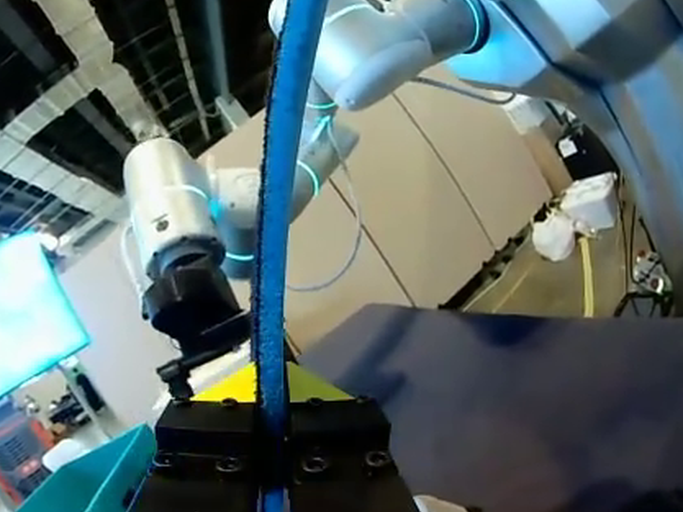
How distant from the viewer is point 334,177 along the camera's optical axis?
7.288 feet

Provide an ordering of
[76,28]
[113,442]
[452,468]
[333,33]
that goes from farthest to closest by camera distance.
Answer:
1. [76,28]
2. [113,442]
3. [333,33]
4. [452,468]

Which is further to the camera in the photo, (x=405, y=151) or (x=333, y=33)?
(x=405, y=151)

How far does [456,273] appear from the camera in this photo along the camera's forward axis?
245.7 centimetres

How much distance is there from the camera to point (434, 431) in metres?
0.380

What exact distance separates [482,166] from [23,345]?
307.3 cm

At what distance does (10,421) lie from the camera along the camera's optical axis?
1.659 meters

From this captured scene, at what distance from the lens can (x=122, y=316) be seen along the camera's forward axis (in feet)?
6.956

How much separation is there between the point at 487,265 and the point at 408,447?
7.784ft

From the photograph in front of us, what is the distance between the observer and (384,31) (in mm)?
350

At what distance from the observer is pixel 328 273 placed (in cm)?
224.6

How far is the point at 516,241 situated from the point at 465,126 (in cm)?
98.1

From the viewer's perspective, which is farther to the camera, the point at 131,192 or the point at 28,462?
the point at 28,462

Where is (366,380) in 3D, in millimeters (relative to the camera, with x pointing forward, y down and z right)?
(621, 232, 52)

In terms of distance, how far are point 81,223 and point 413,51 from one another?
808.9cm

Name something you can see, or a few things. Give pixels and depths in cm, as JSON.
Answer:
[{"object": "insole", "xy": [285, 126], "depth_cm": 6.5}]

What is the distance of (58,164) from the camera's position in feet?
14.115

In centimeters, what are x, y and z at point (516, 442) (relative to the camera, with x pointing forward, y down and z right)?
(28.0, 18.6, 18.5)
